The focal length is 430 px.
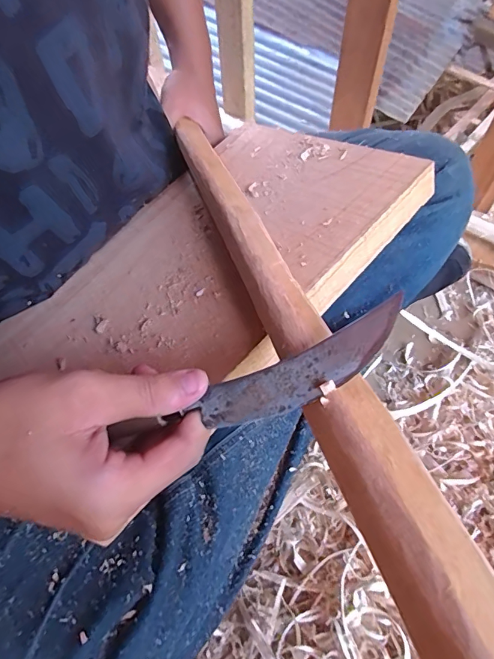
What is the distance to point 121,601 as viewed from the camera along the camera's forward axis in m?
0.244

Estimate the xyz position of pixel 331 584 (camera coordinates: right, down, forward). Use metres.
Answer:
(0.076, 0.229, 0.399)

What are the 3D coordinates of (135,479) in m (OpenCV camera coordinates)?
(-0.045, 0.060, 0.177)

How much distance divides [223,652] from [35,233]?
376mm

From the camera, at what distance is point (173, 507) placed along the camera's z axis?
27.8cm

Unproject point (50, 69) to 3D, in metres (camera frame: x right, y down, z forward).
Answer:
(-0.103, -0.136, 0.223)

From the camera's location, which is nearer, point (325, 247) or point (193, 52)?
point (325, 247)

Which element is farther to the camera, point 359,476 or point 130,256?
point 130,256

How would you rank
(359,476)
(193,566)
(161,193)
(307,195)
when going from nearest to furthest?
(359,476), (193,566), (307,195), (161,193)

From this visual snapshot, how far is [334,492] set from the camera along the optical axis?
16.73 inches

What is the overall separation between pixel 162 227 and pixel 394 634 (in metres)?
0.388

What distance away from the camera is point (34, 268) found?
0.312m

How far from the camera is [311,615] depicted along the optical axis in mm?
385

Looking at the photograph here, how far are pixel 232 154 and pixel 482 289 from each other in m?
0.364

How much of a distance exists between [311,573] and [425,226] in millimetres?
325

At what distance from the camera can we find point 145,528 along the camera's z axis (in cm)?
27.3

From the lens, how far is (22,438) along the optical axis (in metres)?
0.170

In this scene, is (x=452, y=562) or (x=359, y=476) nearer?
(x=452, y=562)

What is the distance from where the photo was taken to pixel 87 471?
0.566ft

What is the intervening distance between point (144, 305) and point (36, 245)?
0.083 meters

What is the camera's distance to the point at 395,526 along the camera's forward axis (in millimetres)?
152

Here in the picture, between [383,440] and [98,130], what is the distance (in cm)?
24.3

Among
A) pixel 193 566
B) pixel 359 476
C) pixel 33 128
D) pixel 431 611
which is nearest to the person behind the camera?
pixel 431 611
